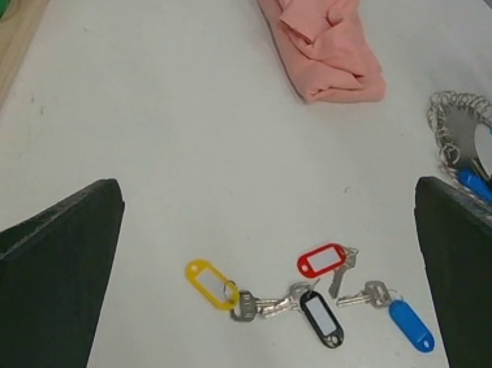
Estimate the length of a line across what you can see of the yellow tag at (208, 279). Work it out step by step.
Real size ≈ 4.8 cm
Endpoints: (191, 262), (234, 305)
Size in pixels = sqrt((234 - 191)^2 + (305 - 262)^2) = 61 px
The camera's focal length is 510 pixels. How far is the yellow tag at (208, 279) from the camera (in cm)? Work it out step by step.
Distance from the camera = focal length * real size / size in pixels = 510 * 4.8 / 61 = 40.1 cm
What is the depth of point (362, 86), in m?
0.58
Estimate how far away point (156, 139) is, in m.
0.47
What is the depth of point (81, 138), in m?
0.44
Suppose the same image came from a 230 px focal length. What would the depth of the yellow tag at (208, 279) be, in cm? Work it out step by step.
Distance from the camera = focal length * real size / size in pixels = 230 * 4.8 / 61 = 18.1 cm
